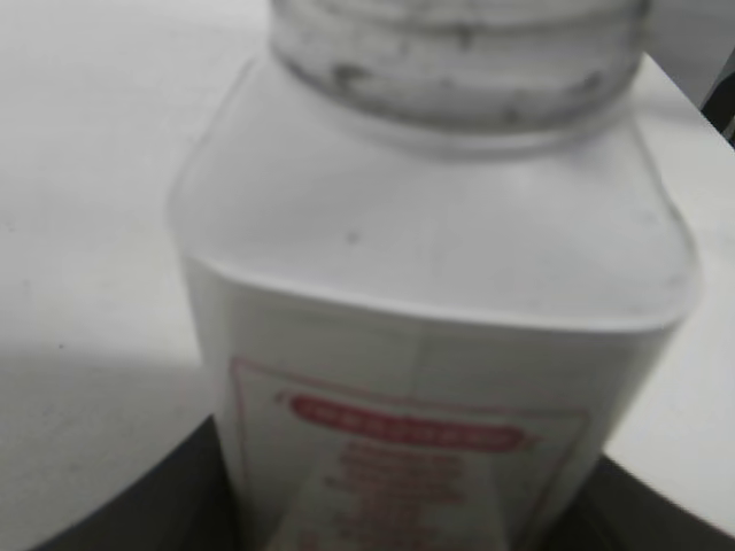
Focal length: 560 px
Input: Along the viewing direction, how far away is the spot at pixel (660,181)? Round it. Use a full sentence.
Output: The camera sees the spot at pixel (660,181) at a depth of 0.26 meters.
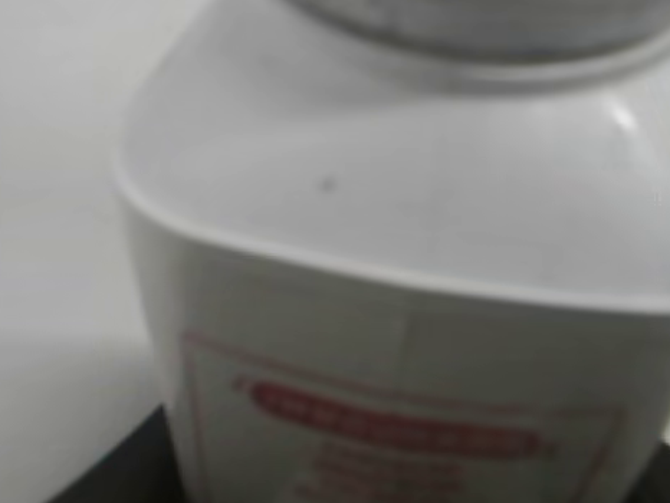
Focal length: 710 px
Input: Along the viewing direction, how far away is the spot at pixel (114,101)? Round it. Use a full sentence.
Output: The camera sees the spot at pixel (114,101) at a depth of 0.20 meters.
